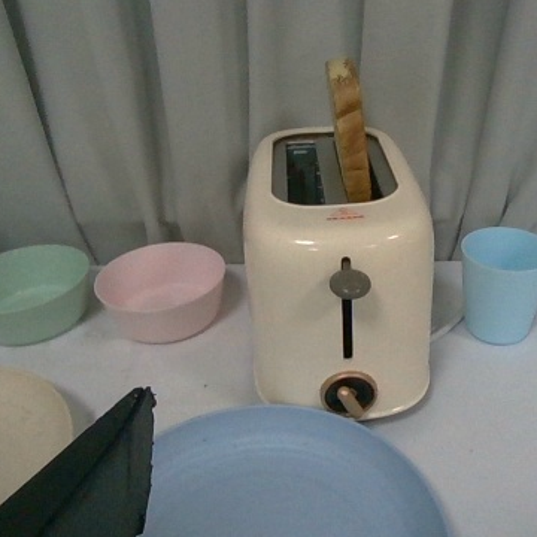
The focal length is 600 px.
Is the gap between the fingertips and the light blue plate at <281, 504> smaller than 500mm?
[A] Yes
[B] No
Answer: [A]
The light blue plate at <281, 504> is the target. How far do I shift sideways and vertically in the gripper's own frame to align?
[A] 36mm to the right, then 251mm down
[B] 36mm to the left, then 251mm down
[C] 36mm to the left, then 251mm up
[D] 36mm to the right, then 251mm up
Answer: [B]
